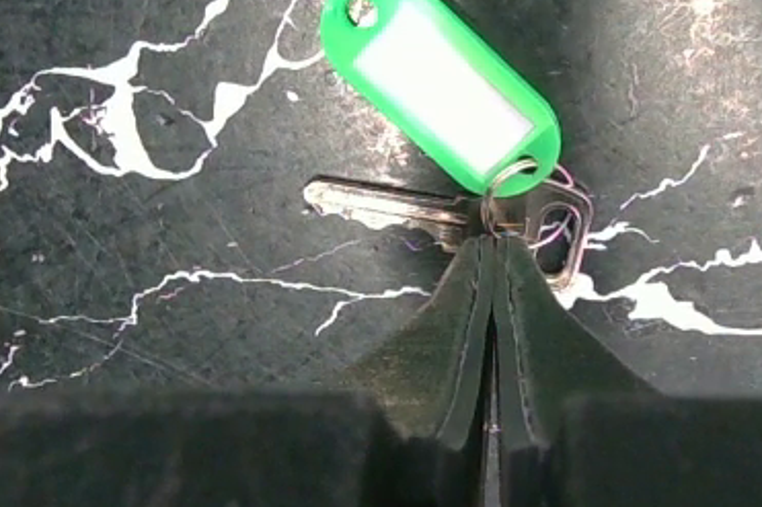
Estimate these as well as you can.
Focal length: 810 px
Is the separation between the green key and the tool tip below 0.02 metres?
no

